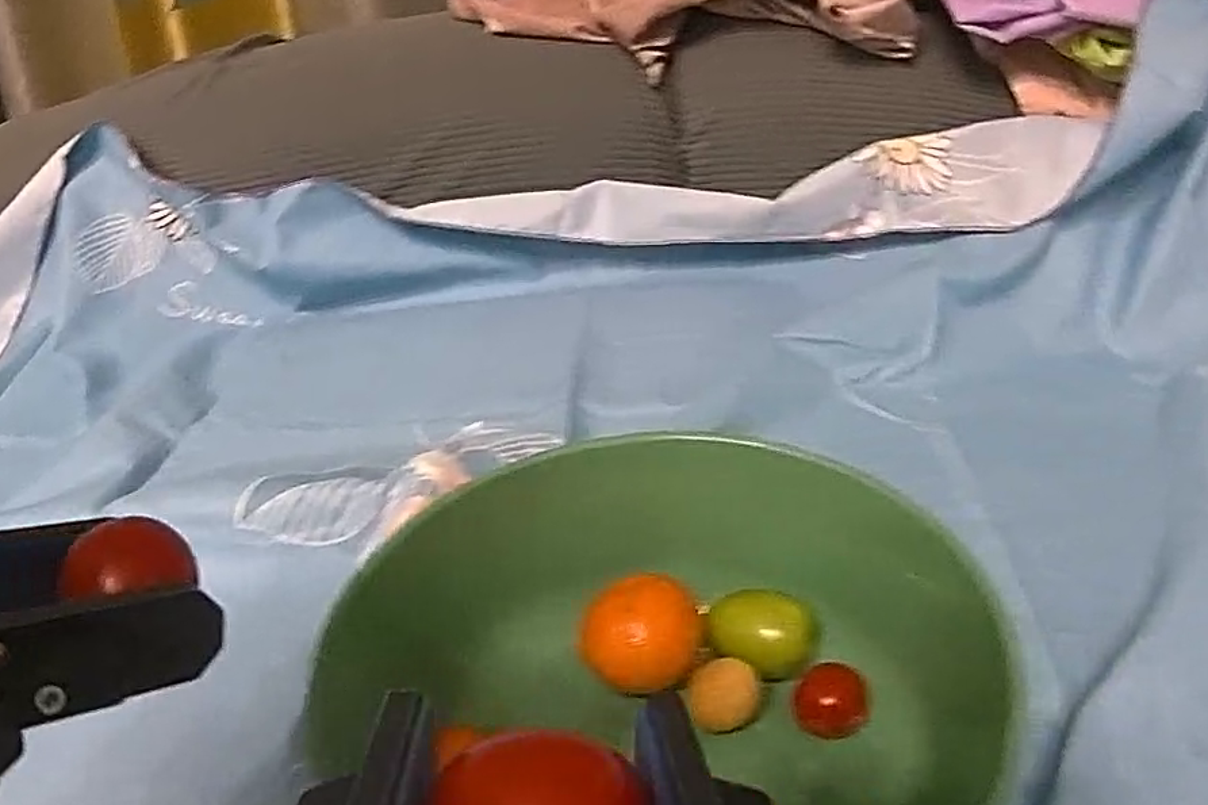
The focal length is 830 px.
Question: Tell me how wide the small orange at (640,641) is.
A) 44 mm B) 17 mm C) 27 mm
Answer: A

